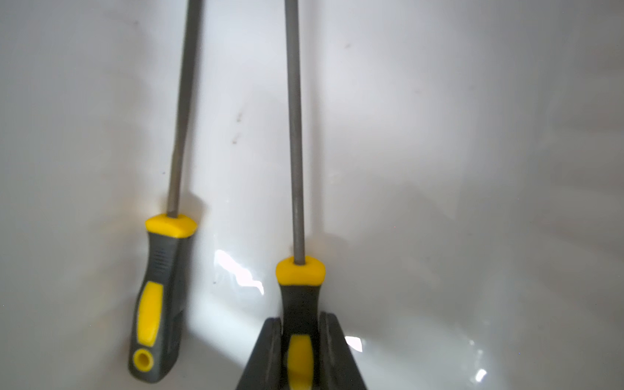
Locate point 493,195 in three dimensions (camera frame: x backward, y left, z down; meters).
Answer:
(-0.085, -0.060, 0.000)

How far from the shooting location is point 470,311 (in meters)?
0.094

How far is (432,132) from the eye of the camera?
0.276 feet

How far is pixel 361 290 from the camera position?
3.79 inches

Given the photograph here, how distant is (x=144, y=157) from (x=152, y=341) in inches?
2.52

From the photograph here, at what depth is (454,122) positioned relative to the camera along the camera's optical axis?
83 mm

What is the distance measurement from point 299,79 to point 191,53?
0.038 m

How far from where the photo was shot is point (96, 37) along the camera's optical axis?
0.246 ft

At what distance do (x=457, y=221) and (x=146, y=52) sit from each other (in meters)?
0.119

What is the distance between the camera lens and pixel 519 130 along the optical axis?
0.265 ft

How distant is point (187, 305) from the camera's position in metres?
0.102

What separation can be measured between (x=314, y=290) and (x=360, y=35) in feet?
0.255

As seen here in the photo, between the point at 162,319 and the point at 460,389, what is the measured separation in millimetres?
117

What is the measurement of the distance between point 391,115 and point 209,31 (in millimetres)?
66

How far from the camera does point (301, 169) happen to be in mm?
83

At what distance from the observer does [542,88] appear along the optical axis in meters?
0.078

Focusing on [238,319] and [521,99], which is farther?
[238,319]

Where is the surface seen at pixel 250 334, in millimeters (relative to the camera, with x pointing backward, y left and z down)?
(-102, 25, 53)

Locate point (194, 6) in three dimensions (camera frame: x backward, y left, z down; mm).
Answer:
(-79, 39, -57)

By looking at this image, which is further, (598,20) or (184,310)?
(184,310)
